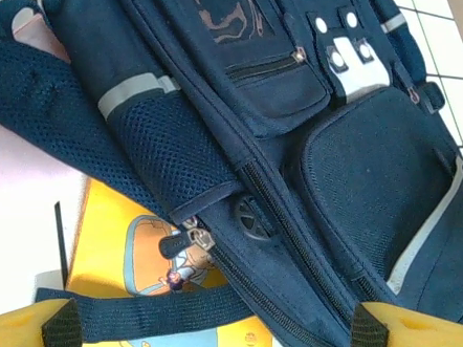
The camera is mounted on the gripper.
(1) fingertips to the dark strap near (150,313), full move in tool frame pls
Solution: left: 3.9 cm, down: 12.3 cm and forward: 12.3 cm
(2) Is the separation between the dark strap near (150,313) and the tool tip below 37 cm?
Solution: yes
